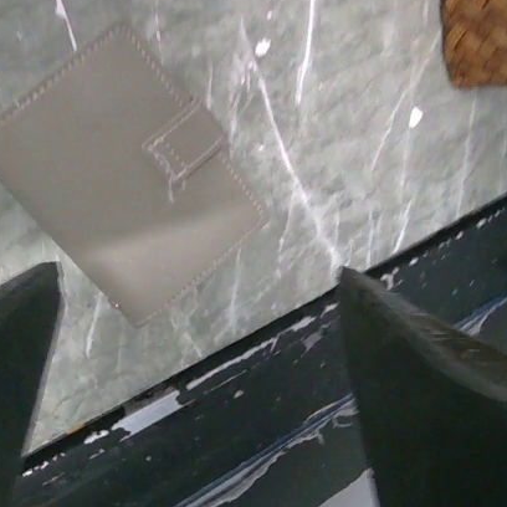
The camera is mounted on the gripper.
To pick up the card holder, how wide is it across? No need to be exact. Looks like 102 millimetres.
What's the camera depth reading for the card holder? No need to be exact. Its depth is about 202 millimetres.
